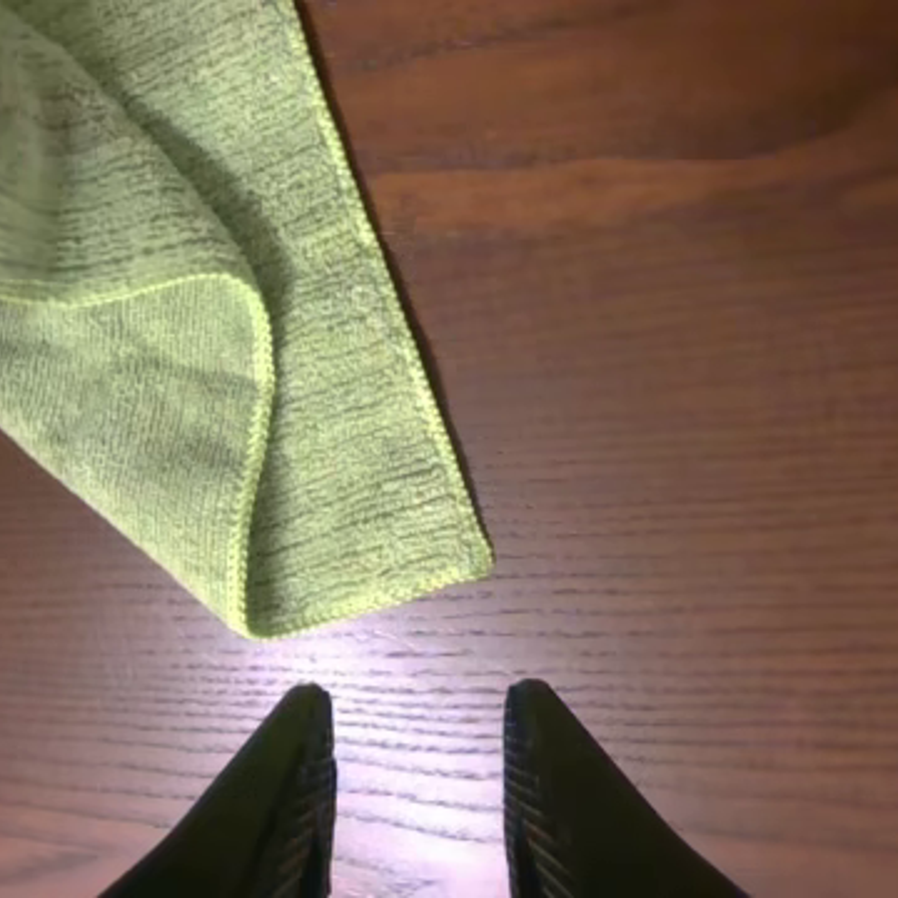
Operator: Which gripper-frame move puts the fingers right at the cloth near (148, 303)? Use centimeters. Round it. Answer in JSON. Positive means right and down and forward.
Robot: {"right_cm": -7, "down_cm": -1, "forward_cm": 14}
